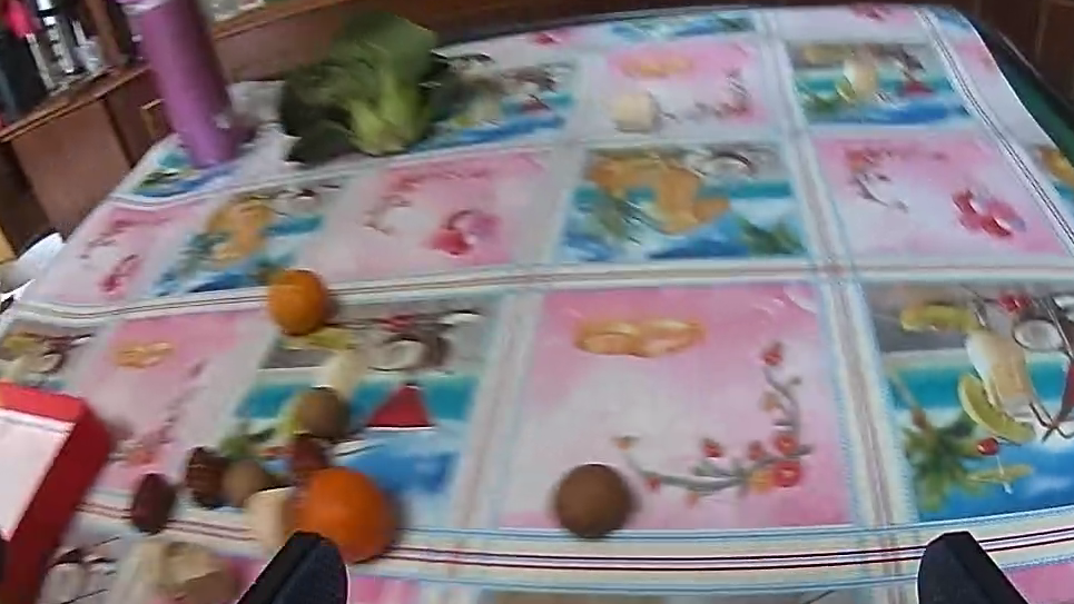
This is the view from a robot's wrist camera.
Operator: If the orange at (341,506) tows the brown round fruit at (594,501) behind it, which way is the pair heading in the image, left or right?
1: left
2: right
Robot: 1
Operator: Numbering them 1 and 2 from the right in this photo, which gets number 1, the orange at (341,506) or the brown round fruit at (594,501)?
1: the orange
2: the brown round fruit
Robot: 2
